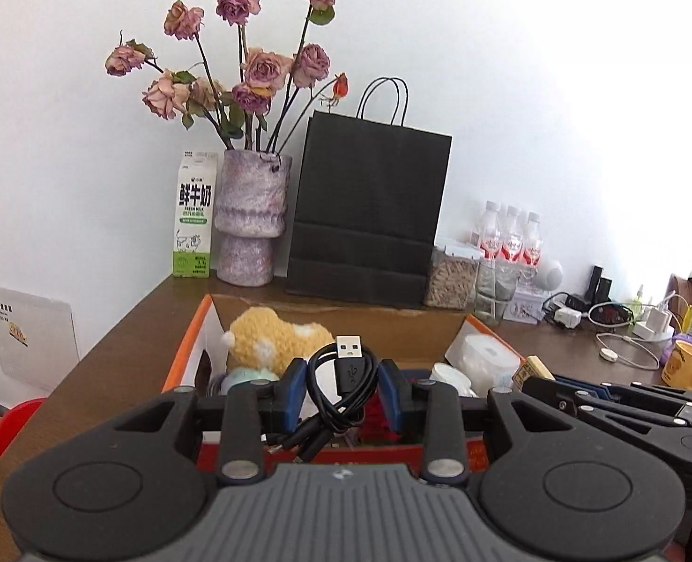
Tell me the distance from the viewpoint to the yellow plush toy @ x=277, y=340.
Answer: 28.8 centimetres
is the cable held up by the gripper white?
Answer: no, it's black
Estimate depth: the black paper bag @ x=369, y=216.
Answer: 59.8 centimetres
Checking: how far is the milk carton @ x=192, y=216 from my camera right now?
Answer: 57.7 centimetres
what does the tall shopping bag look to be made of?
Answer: paper
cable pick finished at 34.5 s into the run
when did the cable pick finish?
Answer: 34.5 s into the run
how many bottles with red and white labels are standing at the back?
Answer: three
